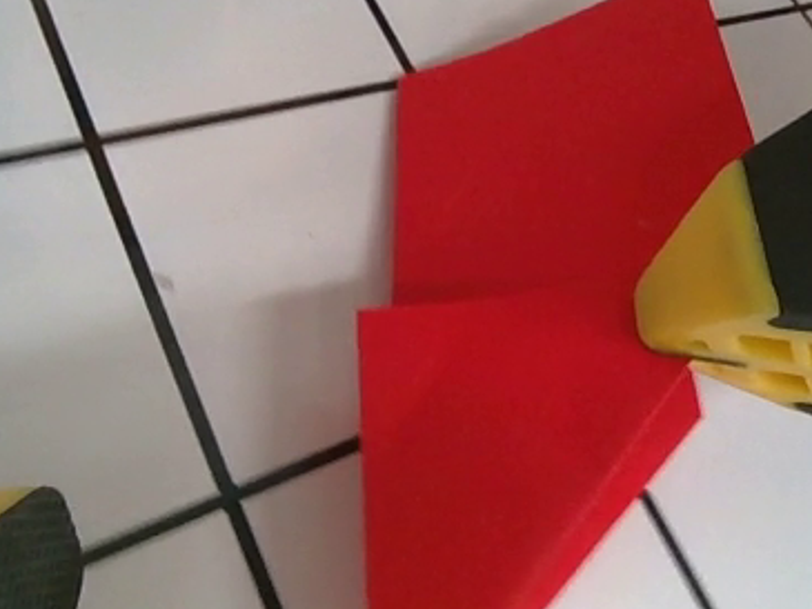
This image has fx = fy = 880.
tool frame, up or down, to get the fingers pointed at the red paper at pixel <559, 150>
down

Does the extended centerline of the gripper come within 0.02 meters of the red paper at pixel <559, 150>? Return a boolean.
false

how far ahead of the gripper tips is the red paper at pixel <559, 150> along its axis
0.165 meters

